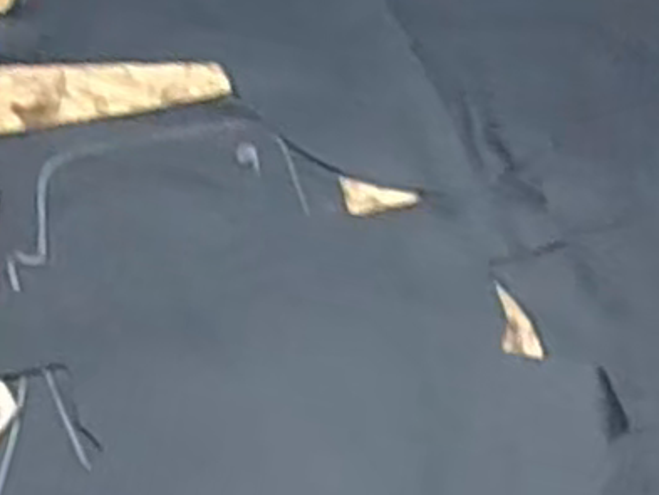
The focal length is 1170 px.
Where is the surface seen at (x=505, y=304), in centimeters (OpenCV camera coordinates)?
(6.1, 2.0, 40.3)

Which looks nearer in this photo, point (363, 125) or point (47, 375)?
point (47, 375)

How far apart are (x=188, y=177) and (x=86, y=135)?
1.68 inches

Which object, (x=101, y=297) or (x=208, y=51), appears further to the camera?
(x=208, y=51)

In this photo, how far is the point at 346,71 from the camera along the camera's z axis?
0.449 m

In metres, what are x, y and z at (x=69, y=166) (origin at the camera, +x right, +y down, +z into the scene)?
(-0.094, -0.029, 0.422)

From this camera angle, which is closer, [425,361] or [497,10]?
[425,361]

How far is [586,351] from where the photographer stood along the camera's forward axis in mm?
395

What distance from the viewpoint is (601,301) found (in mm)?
405

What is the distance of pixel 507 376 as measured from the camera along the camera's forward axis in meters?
0.391

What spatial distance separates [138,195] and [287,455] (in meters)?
0.110

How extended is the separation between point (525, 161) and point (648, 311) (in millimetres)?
71

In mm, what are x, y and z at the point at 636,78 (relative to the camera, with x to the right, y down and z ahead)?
(116, -64, 451)

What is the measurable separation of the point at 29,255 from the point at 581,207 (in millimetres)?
196

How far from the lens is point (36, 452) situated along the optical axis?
371mm

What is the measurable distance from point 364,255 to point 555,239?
0.223ft

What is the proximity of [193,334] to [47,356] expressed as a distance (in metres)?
0.049

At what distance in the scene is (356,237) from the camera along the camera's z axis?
41.5cm

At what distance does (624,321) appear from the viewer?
40.2 cm

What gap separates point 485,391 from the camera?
1.274 ft

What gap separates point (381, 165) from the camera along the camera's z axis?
16.93 inches
